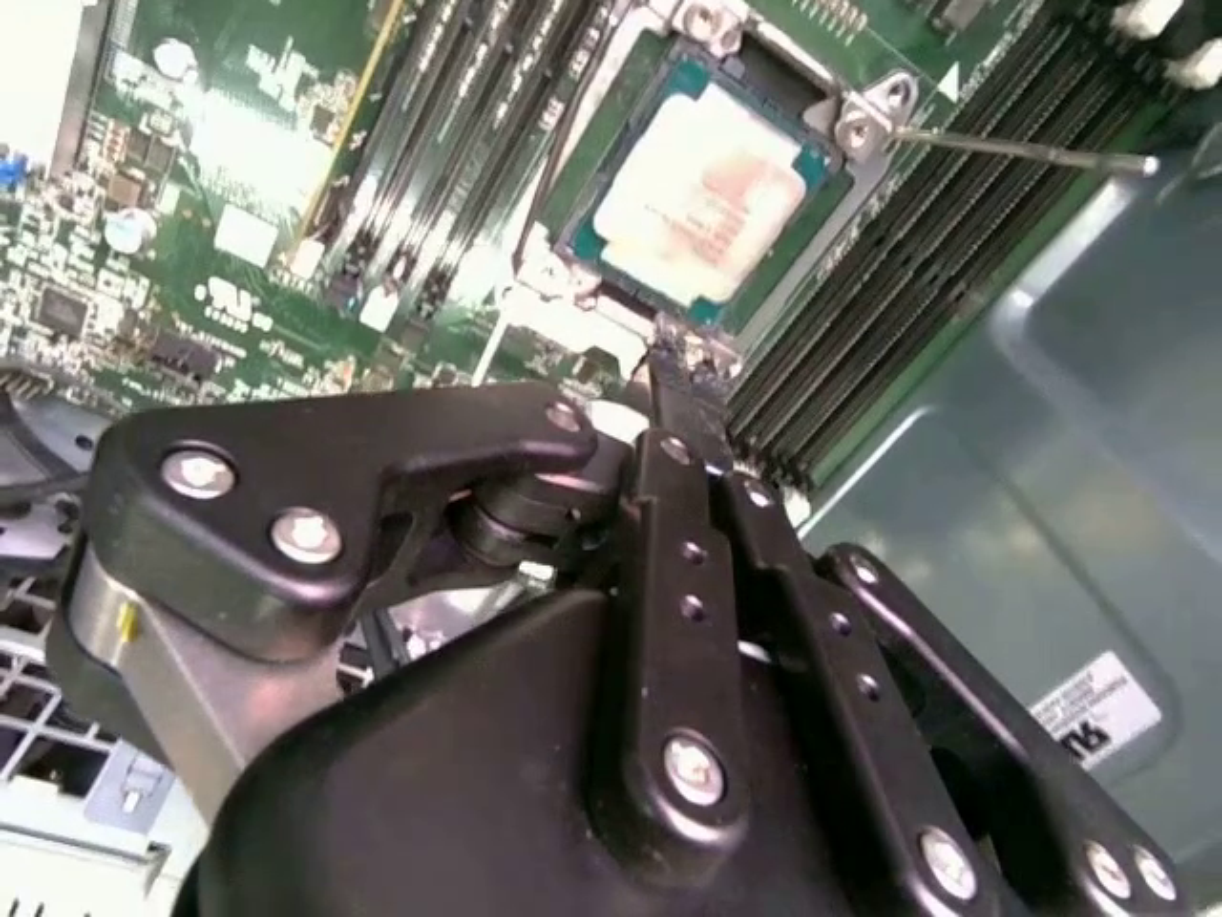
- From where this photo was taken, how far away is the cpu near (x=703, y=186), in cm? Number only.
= 18.6
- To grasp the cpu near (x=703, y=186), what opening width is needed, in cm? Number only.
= 4.3
